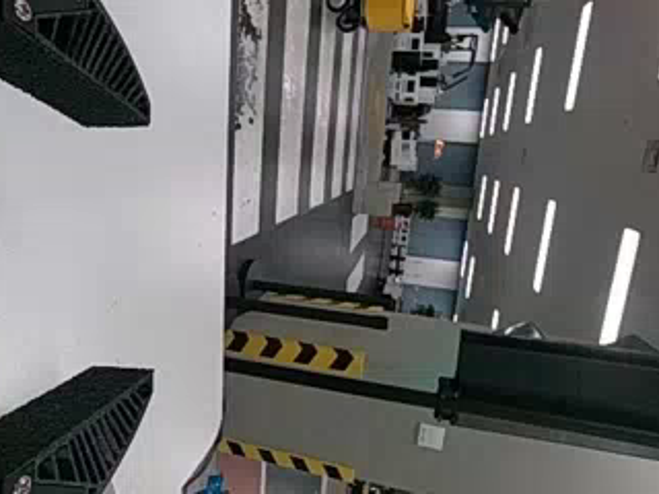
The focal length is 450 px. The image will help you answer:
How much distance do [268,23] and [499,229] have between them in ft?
25.151

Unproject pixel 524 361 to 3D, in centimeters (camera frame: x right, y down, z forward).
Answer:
(61.9, 36.4, 143.6)

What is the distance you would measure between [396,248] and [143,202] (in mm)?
13407

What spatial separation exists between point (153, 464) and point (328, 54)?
13.290 feet

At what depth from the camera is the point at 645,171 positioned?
3567 mm

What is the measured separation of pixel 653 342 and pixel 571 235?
6.941 feet

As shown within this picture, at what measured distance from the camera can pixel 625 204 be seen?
384.8 centimetres

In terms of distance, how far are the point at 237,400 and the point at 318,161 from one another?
239.4 centimetres

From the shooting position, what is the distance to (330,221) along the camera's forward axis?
4.994 metres

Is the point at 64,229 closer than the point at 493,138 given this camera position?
Yes

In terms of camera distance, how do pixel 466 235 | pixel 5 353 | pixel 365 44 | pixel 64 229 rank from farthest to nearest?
pixel 466 235
pixel 365 44
pixel 64 229
pixel 5 353

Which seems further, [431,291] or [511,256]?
[431,291]

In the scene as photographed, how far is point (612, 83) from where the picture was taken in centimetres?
442.7

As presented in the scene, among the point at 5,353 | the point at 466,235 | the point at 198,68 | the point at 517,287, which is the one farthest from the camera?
the point at 466,235

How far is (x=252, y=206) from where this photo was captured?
2.663 meters

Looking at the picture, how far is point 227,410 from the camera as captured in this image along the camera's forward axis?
8.022 ft

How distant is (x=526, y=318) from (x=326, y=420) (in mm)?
4991

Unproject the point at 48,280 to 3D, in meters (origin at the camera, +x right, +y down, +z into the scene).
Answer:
(-0.189, 0.023, 0.293)

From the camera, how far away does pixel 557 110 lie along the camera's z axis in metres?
6.171

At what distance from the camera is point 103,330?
355 millimetres

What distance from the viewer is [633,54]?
4.024m

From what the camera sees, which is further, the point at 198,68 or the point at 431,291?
the point at 431,291

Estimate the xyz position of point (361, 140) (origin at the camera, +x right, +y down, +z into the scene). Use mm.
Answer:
(448, -1506, 6353)
